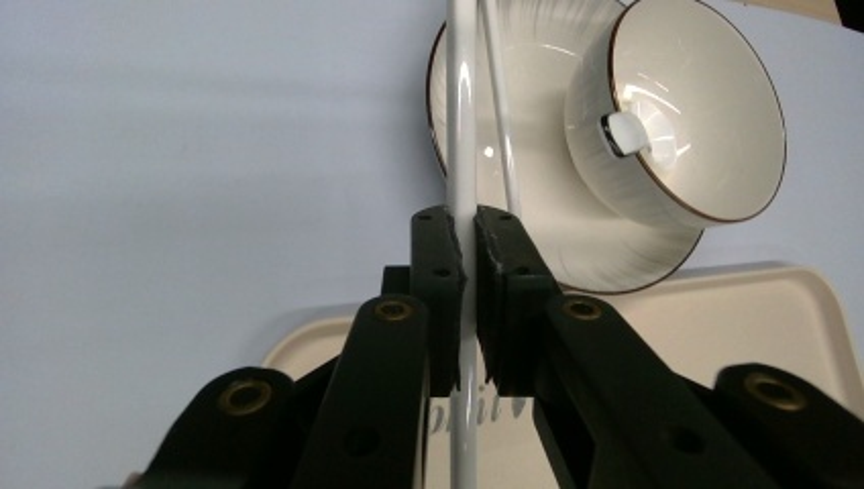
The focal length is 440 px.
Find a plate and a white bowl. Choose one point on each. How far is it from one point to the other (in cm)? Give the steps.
Plate: at (610, 255), depth ≈ 24.4 cm
White bowl: at (675, 70), depth ≈ 23.9 cm
Gap in the image plane ≈ 10.7 cm
Depth gap = 24.4 − 23.9 = 0.5 cm
Straight-line distance = √(gap in the image plane² + depth gap²) = √(10.7² + 0.5²) = 10.7 cm
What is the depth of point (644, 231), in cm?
25.5
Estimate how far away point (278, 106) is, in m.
0.212
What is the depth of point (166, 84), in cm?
19.4
